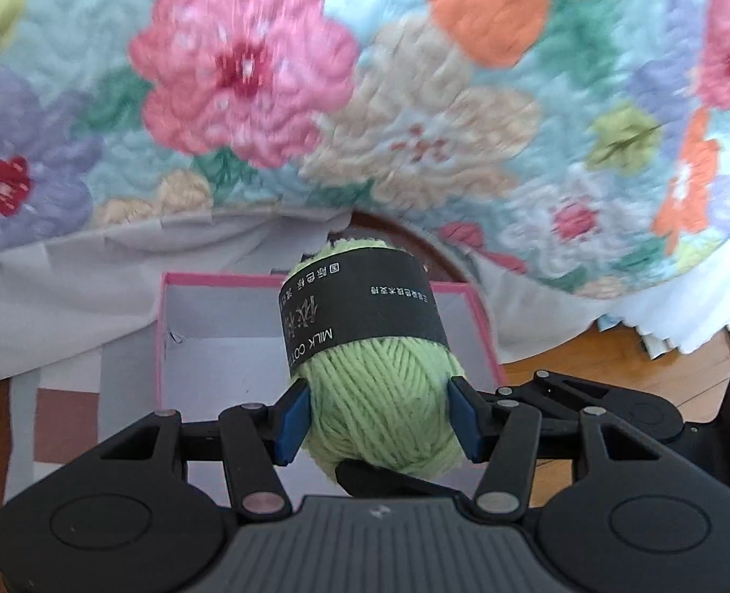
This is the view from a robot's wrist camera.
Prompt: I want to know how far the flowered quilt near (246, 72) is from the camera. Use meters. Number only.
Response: 0.225

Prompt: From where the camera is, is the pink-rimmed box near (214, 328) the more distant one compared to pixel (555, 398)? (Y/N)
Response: Y

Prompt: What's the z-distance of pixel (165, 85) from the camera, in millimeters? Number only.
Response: 220

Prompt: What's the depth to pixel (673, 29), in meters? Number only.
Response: 0.153

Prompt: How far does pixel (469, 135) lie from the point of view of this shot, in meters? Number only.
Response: 0.240

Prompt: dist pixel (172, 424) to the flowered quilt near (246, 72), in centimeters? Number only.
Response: 22.8

